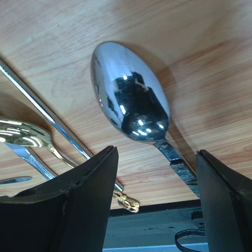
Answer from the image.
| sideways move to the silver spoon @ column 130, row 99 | left: 1.4 cm |
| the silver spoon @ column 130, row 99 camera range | 12.3 cm |
